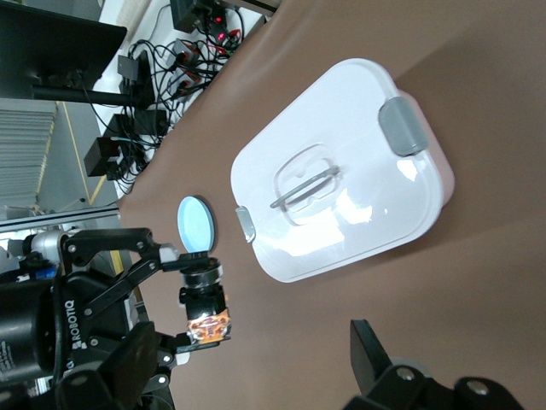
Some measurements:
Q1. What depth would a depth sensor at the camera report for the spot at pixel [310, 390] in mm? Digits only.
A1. 738

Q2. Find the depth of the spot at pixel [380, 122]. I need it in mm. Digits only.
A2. 377

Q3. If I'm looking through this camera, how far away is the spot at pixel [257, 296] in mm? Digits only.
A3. 829

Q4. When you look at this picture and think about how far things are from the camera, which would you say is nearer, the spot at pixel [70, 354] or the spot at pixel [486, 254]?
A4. spot at pixel [70, 354]

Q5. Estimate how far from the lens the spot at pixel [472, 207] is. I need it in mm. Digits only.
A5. 462

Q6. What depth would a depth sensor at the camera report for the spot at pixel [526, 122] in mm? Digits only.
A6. 406

